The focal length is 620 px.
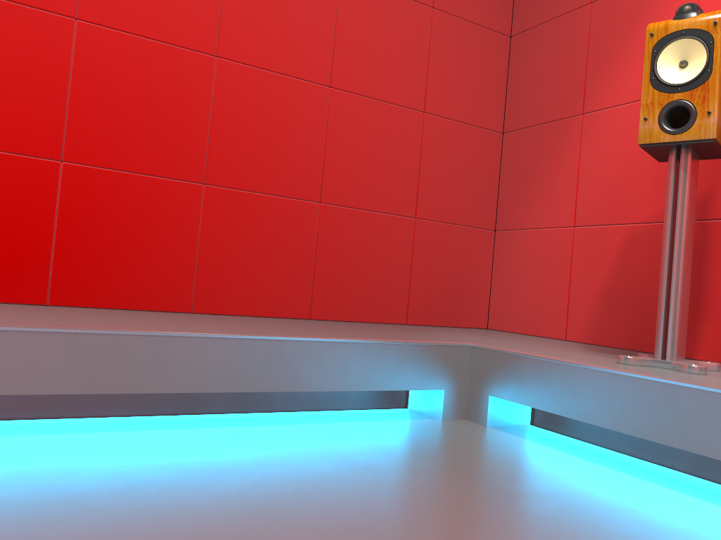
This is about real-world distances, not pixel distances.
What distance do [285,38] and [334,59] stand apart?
23 cm

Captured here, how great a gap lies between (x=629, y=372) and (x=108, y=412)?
1.36m

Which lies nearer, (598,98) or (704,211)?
(704,211)

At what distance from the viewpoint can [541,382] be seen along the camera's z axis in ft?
5.89

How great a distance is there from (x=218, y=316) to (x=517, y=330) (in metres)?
1.42

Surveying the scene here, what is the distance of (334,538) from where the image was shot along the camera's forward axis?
1.00m

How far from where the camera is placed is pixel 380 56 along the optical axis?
2.80m

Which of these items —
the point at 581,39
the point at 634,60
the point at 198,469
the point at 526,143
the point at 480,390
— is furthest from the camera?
the point at 526,143

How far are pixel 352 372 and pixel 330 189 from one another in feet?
3.53

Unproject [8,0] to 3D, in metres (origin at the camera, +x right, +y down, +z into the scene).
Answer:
(-1.17, -0.89, 2.06)

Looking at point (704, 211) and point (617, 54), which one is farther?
point (617, 54)

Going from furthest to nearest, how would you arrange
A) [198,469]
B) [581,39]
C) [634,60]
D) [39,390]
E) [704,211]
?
[581,39] → [634,60] → [704,211] → [39,390] → [198,469]

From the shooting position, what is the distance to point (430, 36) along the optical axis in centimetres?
294

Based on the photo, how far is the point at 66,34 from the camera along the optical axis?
7.07 feet

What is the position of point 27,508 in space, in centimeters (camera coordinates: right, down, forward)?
(-54, 39, 102)

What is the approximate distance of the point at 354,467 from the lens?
140cm

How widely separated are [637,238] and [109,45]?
211 centimetres

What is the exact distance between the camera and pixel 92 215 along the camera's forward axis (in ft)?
7.24

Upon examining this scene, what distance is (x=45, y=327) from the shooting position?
1425mm

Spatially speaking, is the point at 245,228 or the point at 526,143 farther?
the point at 526,143

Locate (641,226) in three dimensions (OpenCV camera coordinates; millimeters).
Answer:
(1104, -173, 2450)

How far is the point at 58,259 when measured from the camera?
215cm

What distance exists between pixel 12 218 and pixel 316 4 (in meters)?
1.47
